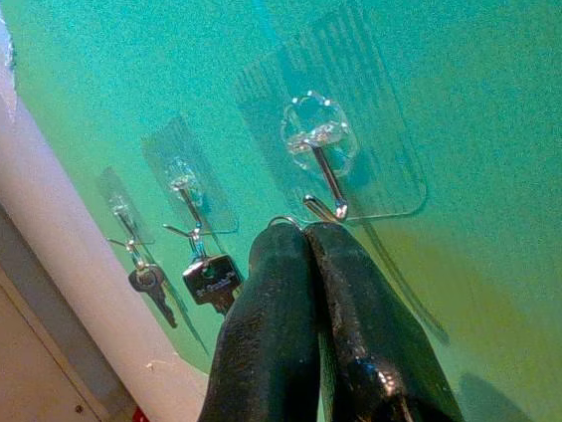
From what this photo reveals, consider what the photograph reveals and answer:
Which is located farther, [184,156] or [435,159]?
[184,156]

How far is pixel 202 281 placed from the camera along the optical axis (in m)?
0.196

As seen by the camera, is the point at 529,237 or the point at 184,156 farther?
the point at 184,156

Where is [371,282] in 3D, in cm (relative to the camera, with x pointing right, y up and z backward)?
(1.7, -1.3, -7.4)

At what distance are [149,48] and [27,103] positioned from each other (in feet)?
0.741

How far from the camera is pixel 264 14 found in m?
0.112

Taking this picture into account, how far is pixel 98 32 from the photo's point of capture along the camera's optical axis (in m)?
0.179

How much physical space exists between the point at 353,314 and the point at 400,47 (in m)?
0.062

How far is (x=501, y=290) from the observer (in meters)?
0.104

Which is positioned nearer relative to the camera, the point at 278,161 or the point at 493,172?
the point at 493,172

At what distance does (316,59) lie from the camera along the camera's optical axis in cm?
10.8

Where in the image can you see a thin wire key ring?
[281,222]

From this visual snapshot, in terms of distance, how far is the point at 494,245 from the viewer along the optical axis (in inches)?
3.91

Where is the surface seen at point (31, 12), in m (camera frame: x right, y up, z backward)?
(-0.141, 0.112, -0.224)

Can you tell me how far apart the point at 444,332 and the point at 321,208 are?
0.054 metres

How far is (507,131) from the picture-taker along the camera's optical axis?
0.280 ft

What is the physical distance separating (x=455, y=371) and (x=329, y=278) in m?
0.079

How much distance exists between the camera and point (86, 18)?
0.594ft
